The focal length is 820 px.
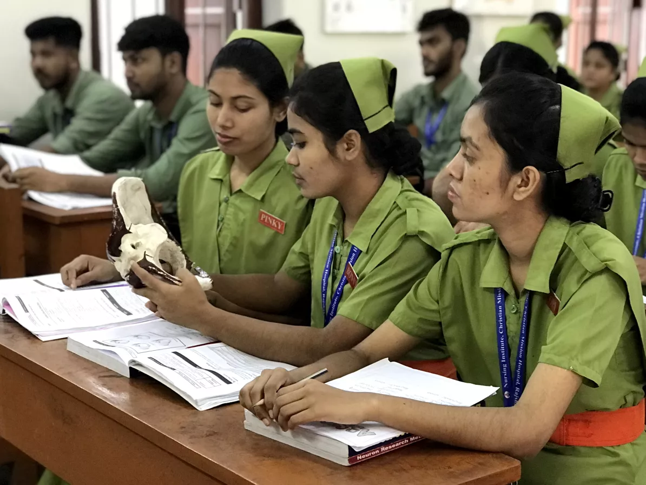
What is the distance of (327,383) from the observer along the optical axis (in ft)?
4.09

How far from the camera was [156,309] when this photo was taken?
63.3 inches

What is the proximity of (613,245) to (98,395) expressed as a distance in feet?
2.81

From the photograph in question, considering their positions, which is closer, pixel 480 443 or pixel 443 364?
pixel 480 443

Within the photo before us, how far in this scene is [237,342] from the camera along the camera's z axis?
4.99 feet

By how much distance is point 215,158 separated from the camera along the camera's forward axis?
2209 mm

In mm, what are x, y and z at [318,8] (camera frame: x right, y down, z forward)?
(-29, -1473, 5133)

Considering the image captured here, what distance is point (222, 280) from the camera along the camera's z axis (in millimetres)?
1919

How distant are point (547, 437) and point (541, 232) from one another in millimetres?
345

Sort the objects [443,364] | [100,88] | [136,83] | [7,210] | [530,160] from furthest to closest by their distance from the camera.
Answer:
[100,88] > [136,83] > [7,210] > [443,364] > [530,160]

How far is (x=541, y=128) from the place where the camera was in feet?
4.21

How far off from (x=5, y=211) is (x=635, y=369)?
220 cm

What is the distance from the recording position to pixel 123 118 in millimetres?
4148

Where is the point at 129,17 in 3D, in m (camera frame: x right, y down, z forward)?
(-1.10, -1.28, 4.65)

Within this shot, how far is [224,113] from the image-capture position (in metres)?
2.01

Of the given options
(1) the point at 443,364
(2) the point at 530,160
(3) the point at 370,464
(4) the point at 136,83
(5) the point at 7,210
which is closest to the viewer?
(3) the point at 370,464

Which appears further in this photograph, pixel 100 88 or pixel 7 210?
pixel 100 88

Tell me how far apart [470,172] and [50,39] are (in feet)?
11.2

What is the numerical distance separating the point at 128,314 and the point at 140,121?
194cm

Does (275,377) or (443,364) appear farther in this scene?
(443,364)

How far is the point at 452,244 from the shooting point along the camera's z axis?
1.45 m

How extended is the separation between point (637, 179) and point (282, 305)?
108 centimetres

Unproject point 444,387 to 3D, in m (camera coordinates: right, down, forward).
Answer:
(0.19, 0.22, 1.25)
